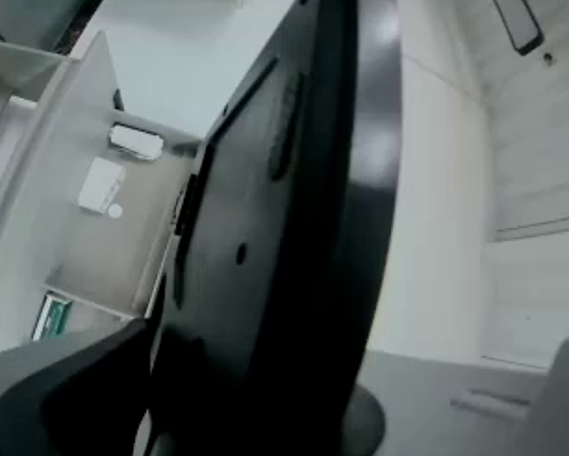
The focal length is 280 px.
range to the point at column 71, row 188 (inches) ... 24.5
the point at column 193, row 12 depth (inches) ... 40.4
the point at column 404, row 38 z-depth (inches) ... 62.9
depth difference (the point at column 406, row 325 farther than the point at column 112, row 175) (inches) ... 22.2
Euclidean distance the point at column 404, row 38 to the point at column 71, row 188 (inches) ... 79.8
